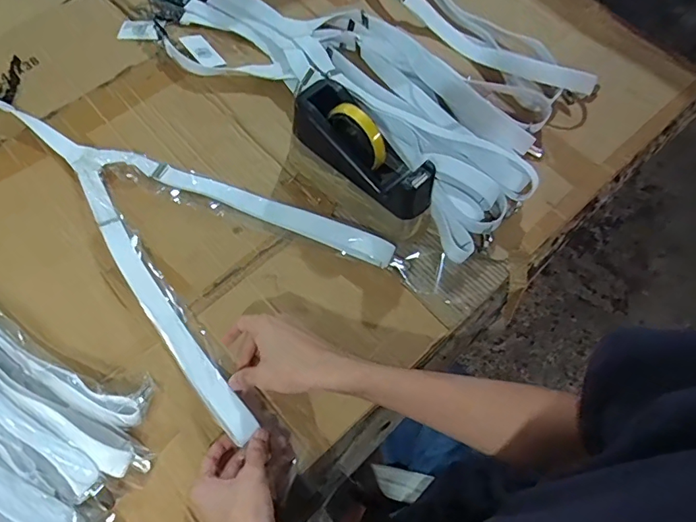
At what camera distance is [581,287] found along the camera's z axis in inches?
60.57

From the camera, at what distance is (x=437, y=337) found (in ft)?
1.810

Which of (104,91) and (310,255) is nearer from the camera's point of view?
(310,255)

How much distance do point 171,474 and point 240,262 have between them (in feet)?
0.796

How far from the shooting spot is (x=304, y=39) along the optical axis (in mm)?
684

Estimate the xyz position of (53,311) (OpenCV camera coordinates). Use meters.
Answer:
(-0.337, 0.058, 0.515)

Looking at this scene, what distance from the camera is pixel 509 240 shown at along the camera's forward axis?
0.608 meters

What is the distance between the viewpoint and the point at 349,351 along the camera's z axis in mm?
538

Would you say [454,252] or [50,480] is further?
[454,252]

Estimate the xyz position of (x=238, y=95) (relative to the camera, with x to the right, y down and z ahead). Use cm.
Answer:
(-15.7, -23.6, 66.4)

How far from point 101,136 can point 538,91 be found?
0.610 meters

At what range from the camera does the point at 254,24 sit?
27.00 inches

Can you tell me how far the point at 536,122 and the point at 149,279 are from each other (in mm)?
562

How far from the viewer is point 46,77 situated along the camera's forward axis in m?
0.654

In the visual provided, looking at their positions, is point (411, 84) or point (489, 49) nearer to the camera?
point (411, 84)

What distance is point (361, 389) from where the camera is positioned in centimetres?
42.7

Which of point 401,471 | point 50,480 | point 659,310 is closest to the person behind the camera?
point 50,480

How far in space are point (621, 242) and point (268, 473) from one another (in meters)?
1.611

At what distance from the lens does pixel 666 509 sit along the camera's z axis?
23.6cm

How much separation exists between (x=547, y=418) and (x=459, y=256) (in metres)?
0.220

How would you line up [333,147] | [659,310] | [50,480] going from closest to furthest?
1. [50,480]
2. [333,147]
3. [659,310]

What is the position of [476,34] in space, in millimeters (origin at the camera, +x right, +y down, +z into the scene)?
(192, -341, 731)

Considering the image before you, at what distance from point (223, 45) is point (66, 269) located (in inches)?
15.90
